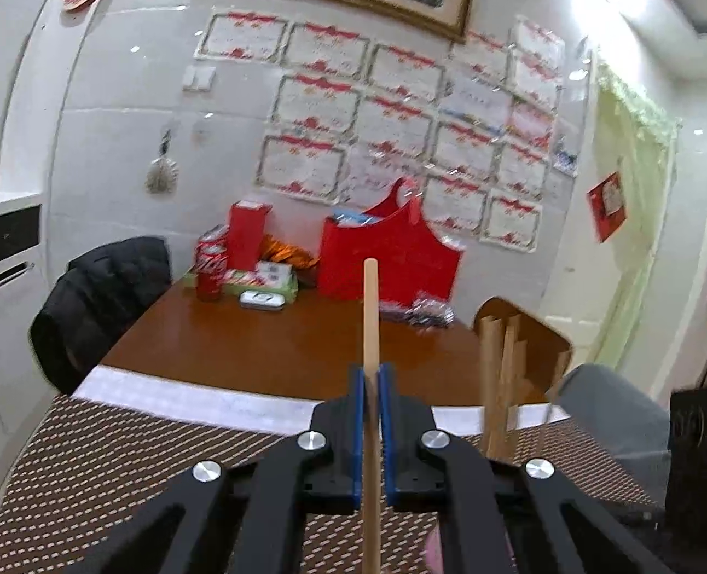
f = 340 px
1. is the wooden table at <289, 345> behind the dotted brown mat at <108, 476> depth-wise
Yep
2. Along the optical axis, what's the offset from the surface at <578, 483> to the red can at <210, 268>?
About 36.3 cm
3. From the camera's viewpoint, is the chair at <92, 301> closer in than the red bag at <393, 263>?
Yep
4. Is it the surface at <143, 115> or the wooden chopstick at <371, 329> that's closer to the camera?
The wooden chopstick at <371, 329>
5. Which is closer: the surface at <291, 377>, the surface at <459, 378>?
The surface at <291, 377>
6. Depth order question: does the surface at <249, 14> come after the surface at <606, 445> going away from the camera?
Yep
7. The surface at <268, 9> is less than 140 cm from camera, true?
Yep
